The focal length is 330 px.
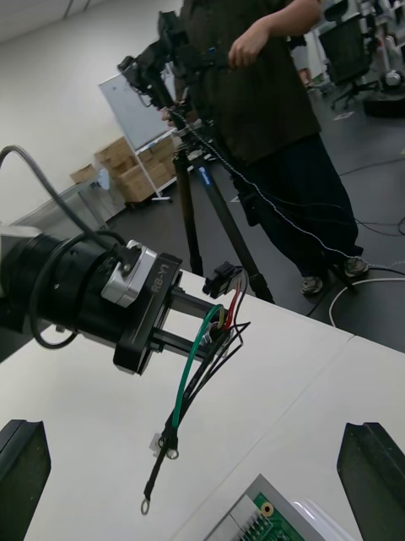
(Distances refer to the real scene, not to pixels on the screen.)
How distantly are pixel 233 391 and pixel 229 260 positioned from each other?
2060 millimetres

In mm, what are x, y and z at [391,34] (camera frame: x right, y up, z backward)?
(2033, 2495, -3456)

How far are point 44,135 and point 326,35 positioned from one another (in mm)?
3948

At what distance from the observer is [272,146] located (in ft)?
4.392

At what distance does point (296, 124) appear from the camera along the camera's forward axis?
4.263 ft

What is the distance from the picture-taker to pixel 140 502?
46.1 cm

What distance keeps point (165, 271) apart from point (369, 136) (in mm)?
3643

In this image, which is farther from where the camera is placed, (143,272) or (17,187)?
(17,187)

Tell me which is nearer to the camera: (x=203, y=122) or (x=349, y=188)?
(x=203, y=122)

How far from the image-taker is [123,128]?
458.4 cm

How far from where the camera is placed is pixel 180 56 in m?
0.849

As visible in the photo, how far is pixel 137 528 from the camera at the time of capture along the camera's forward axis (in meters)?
0.433

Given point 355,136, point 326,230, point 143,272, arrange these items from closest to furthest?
point 143,272 → point 326,230 → point 355,136

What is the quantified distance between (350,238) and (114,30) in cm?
535.9

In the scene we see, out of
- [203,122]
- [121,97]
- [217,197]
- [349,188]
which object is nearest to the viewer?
[203,122]

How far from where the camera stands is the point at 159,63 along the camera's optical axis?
913mm

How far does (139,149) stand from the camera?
4778 mm

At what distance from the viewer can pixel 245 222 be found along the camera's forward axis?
3.038 meters

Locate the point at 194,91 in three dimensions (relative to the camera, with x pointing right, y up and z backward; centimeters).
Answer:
(-0.9, 48.4, -88.8)

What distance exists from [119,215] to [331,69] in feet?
12.029

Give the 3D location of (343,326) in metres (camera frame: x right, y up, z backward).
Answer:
(0.657, -0.249, -1.487)

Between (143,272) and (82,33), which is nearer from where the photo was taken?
(143,272)

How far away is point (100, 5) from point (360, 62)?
3.874 m
